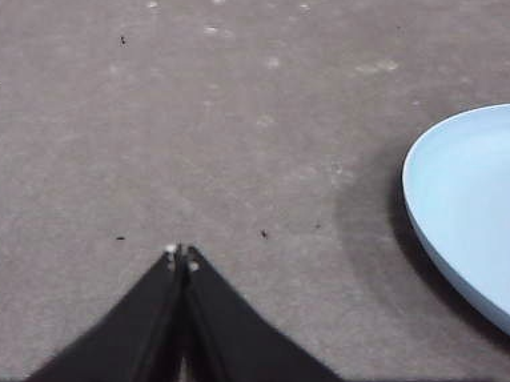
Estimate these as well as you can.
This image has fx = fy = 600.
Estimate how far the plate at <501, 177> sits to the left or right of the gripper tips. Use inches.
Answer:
right: 6.8 in
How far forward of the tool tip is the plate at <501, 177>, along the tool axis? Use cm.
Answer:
~18.5 cm
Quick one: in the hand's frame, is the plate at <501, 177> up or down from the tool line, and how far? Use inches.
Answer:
down: 2.3 in
